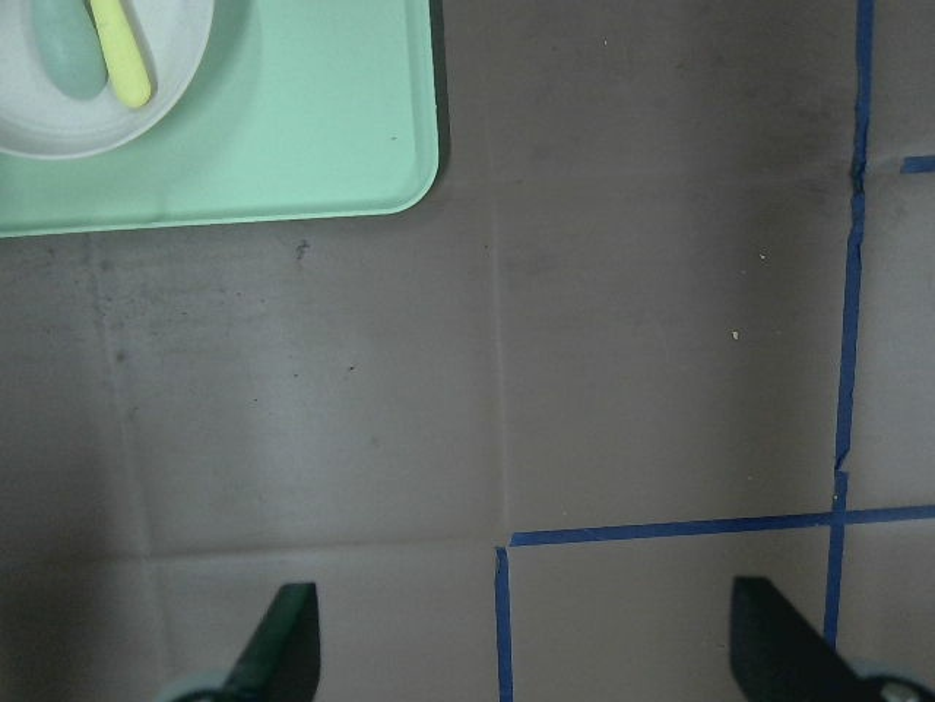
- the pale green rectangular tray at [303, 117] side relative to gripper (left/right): left
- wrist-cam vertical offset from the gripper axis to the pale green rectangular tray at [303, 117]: 17.6 centimeters up
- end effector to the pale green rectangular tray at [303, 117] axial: 26.9 centimeters
